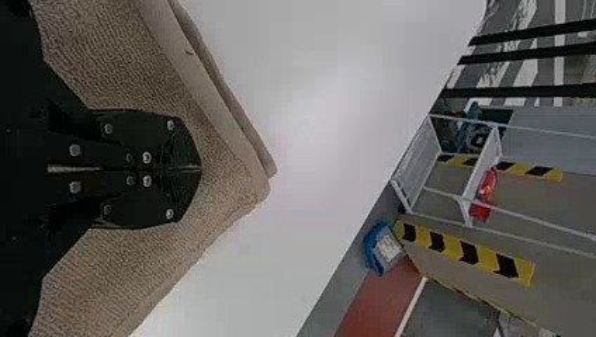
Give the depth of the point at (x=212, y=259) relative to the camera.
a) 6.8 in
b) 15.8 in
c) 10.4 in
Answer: c
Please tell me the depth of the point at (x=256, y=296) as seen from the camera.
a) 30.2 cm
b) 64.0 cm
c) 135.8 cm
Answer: a
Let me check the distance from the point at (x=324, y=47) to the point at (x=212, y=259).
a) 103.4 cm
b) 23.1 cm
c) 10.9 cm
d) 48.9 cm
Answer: b
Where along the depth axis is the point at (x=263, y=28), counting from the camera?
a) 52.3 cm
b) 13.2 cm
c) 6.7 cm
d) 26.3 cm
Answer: d
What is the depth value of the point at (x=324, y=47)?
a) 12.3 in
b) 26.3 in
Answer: a
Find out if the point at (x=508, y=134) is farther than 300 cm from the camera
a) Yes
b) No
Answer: b
